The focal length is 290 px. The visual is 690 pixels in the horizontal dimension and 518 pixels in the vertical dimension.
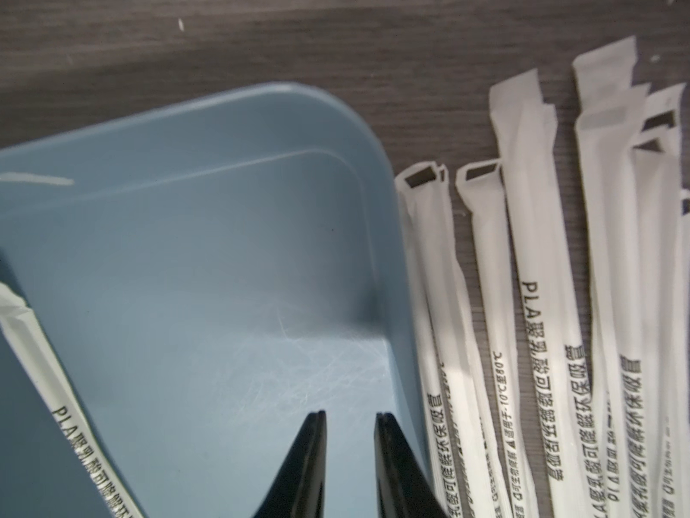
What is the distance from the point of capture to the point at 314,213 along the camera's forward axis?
4.16 inches

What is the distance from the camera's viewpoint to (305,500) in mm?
68

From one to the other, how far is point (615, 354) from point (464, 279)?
6.3cm

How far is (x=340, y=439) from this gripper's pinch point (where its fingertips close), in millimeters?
47

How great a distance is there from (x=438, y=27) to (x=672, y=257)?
0.345 ft

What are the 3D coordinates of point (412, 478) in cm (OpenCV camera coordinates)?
(1.6, 4.9, 6.9)

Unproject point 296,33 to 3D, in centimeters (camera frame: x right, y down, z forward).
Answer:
(-1.5, -6.8, 9.5)

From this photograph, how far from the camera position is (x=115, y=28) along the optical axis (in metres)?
0.10

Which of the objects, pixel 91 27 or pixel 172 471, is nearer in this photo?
pixel 91 27

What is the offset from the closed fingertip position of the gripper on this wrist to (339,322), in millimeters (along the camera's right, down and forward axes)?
(-8, -27, 22)

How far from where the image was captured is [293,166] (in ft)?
0.34

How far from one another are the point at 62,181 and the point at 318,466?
0.12 meters

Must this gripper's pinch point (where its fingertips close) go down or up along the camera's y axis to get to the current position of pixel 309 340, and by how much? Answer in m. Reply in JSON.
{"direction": "up", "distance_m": 0.020}

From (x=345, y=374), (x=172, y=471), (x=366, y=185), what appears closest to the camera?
(x=366, y=185)

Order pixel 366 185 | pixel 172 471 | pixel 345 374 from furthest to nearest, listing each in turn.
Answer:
pixel 172 471
pixel 345 374
pixel 366 185

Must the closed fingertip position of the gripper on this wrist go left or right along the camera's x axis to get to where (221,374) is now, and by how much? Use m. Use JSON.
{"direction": "left", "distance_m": 0.059}

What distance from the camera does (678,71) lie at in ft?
0.27

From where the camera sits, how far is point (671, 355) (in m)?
0.10

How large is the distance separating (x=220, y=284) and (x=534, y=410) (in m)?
0.14

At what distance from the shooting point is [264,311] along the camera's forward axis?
119mm

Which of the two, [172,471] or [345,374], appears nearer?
[345,374]

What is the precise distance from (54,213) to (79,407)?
0.277 ft

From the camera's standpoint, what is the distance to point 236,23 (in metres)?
0.10

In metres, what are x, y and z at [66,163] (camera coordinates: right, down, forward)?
(-0.093, -0.030, 0.102)

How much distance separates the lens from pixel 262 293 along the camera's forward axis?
0.12m

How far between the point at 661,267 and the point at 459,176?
0.251 ft

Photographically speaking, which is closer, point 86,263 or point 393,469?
point 393,469
